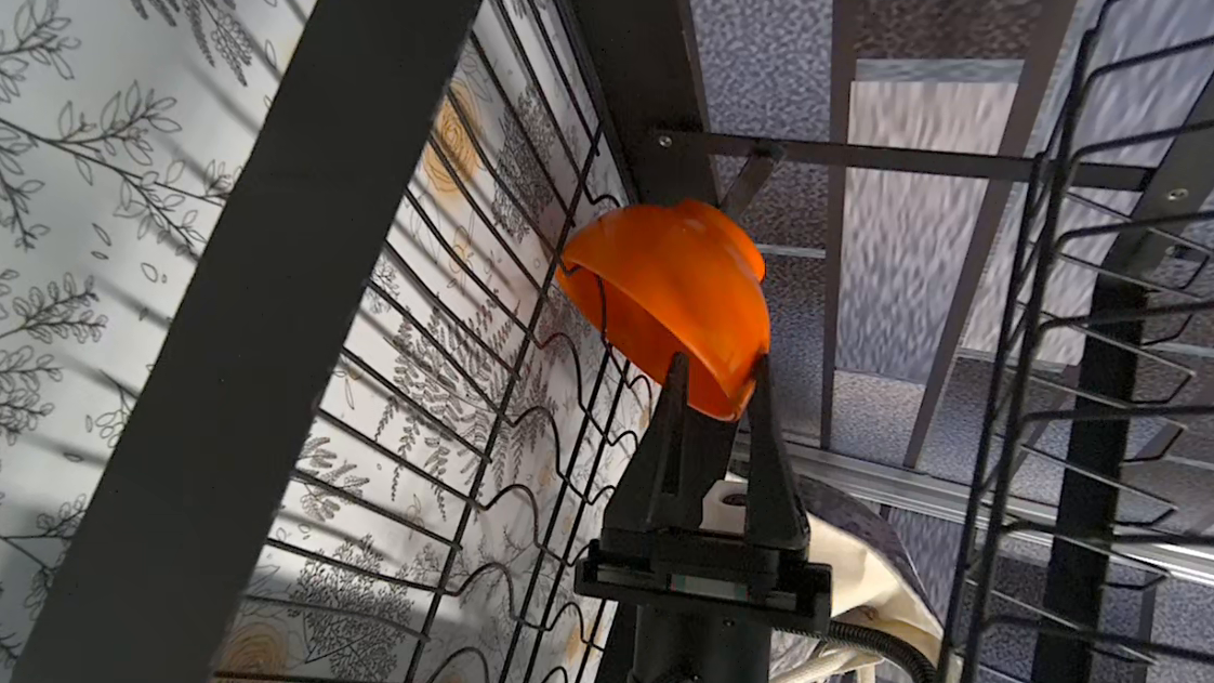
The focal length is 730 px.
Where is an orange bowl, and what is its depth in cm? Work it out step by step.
Location: (662, 272)
Edges: (598, 220), (757, 356)
Apparent size = √((757 − 598)² + (356 − 220)²) = 209 px
Physical size ≈ 8.5 cm
Distance = focal length × physical size ÷ apparent size = 730 × 8.5 ÷ 209 = 29.7 cm
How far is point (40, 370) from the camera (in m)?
0.16
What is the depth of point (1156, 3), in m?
0.30
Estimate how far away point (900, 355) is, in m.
0.63
